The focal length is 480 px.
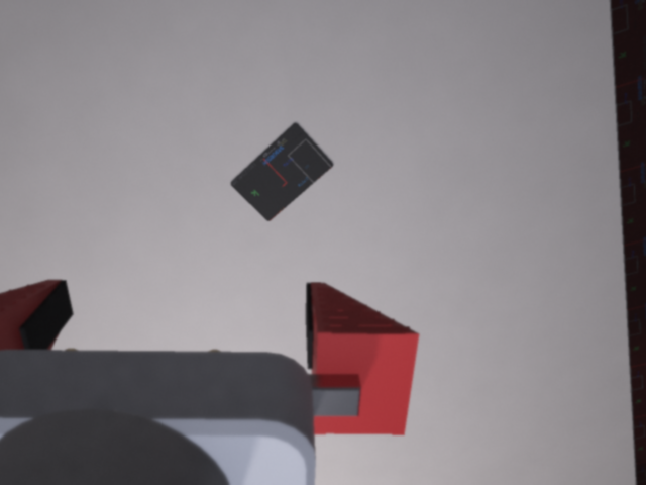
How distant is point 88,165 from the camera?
17.24 inches

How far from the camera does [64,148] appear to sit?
43.0 centimetres

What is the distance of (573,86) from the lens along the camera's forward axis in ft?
1.397

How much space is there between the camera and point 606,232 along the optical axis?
0.486 m

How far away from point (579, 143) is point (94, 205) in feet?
1.504

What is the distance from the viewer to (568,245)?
49.0 cm

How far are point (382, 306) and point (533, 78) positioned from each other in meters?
0.257

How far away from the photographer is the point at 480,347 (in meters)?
0.539

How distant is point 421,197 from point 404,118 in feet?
0.255

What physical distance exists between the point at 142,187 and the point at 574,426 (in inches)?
22.29

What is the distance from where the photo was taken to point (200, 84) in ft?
1.352

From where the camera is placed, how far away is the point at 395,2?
0.392 metres

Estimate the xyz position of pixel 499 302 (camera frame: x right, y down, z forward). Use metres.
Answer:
(0.185, 0.063, 0.516)

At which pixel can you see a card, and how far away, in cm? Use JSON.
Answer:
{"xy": [282, 172], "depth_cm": 44.7}

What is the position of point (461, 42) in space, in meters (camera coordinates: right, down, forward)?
(0.115, -0.167, 0.407)

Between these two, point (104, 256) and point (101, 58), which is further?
point (104, 256)

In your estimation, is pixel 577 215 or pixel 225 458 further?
pixel 577 215
